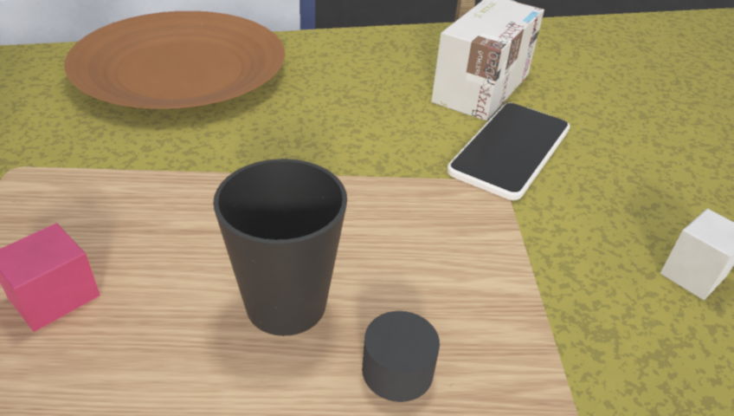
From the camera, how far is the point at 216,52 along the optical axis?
0.710 metres

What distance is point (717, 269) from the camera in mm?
437

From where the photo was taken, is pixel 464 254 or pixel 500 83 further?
pixel 500 83

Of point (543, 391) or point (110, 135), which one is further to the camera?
point (110, 135)

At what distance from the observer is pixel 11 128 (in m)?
0.578

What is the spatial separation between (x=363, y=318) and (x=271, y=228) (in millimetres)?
90

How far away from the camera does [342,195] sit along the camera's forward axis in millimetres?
374

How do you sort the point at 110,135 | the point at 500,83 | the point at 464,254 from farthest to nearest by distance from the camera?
the point at 500,83
the point at 110,135
the point at 464,254

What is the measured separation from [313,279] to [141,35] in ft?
1.576

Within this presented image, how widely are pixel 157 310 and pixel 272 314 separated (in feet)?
0.291

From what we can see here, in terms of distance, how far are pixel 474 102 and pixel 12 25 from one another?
1.100 m

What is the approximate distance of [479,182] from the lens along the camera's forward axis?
540mm

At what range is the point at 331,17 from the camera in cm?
246.6

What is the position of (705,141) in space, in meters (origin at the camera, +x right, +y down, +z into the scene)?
(0.346, -0.068, 0.626)

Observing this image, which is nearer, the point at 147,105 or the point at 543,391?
the point at 543,391

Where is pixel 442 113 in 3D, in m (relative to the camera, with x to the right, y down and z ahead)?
(0.079, -0.099, 0.641)

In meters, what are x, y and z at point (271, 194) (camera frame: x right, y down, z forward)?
(-0.064, -0.009, 0.409)

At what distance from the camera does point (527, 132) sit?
1.984ft

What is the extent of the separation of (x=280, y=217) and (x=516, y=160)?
0.251 meters

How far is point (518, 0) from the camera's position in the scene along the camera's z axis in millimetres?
2715

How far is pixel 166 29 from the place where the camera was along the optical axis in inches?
28.79

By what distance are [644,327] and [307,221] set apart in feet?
0.818

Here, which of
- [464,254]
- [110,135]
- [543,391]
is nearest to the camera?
[543,391]
